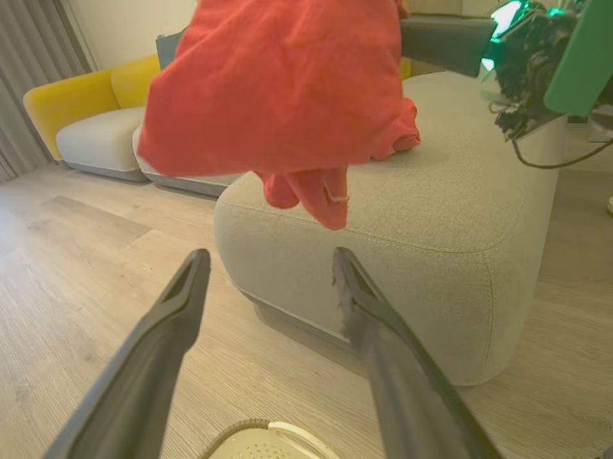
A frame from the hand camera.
What's the range from the camera to the held garment seen at (x=282, y=95)? (Unit: cm)

Roughly 14 centimeters.

How far is it from the surface at (x=13, y=280) over to the held garment seen at (x=282, y=95)? (Unit: cm)

About 154 centimeters.

Would the surface at (x=13, y=280) be more than 66 centimeters from the camera in this shot?

yep

